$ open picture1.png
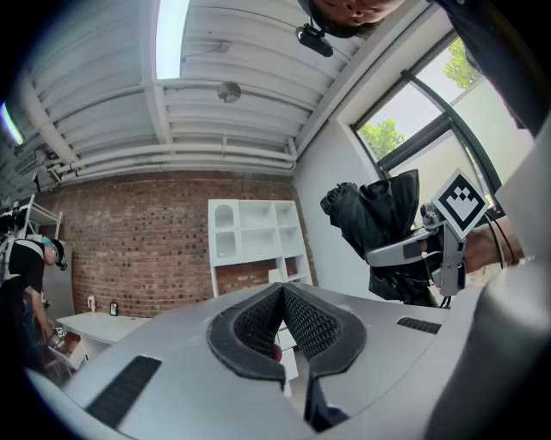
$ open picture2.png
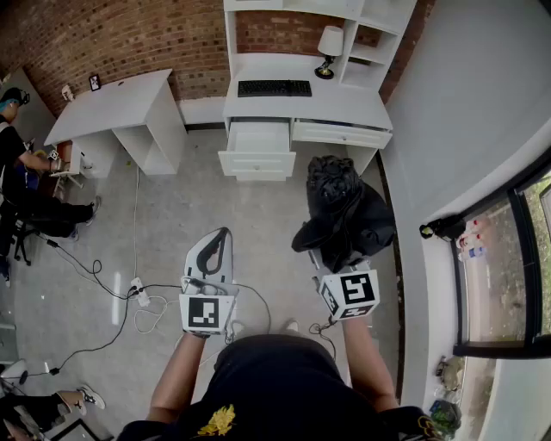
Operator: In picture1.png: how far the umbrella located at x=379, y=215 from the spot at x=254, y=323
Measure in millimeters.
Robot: 200
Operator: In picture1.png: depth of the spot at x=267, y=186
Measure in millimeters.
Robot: 1921
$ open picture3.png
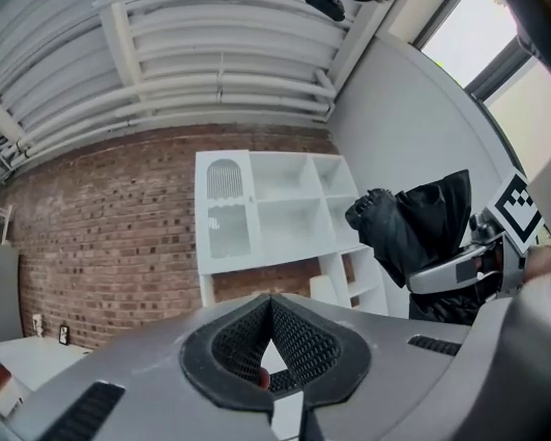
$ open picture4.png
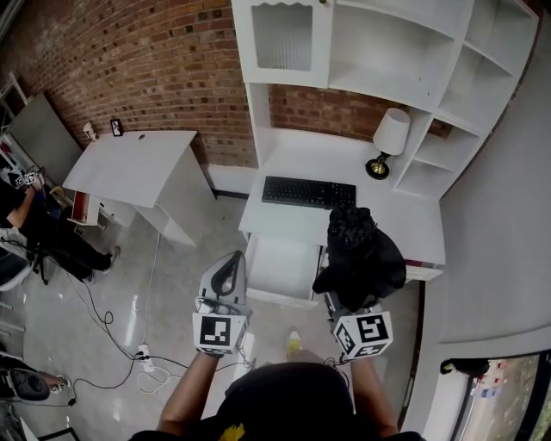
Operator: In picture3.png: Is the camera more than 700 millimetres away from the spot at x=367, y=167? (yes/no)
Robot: Yes
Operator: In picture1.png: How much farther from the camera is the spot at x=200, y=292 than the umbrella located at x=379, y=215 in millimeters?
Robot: 987
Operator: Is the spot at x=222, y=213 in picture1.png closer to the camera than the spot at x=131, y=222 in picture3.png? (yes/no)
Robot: No
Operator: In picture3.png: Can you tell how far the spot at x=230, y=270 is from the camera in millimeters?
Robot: 643
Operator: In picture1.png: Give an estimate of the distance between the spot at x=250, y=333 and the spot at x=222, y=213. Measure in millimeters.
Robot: 1309
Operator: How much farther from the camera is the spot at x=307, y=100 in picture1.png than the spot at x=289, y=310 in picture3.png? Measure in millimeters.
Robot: 1158
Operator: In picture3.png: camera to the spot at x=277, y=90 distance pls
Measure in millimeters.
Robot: 1098
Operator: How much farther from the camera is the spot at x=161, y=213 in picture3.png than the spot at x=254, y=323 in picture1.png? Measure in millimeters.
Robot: 845
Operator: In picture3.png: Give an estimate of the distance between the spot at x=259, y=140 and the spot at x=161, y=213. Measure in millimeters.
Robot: 993
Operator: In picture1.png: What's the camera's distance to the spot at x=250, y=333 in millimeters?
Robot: 64
